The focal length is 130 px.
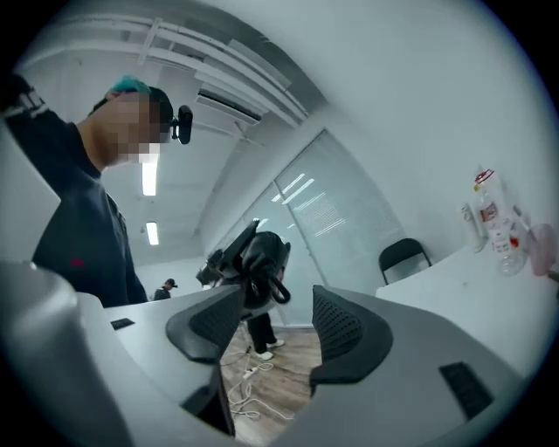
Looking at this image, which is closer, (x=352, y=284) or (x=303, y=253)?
(x=352, y=284)

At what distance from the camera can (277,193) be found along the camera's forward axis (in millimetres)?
2129

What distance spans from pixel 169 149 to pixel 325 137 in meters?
2.53

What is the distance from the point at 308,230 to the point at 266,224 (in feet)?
2.71

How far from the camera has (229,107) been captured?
1248mm

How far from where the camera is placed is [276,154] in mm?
2068

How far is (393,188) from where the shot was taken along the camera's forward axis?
1068mm

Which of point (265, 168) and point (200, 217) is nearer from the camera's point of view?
point (265, 168)

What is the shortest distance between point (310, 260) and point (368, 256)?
763mm

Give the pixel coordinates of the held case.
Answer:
[258, 261]

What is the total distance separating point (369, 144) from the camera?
1169mm

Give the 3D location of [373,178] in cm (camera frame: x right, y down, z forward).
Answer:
(103.2, -45.9, 120.2)

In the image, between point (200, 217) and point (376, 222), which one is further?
point (200, 217)

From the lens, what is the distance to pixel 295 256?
1952 mm

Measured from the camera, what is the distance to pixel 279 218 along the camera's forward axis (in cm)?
212.3

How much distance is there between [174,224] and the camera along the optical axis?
3.60m

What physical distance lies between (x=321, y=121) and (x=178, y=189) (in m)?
3.16

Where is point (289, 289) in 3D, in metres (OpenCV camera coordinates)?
(0.201, 1.139, 2.046)
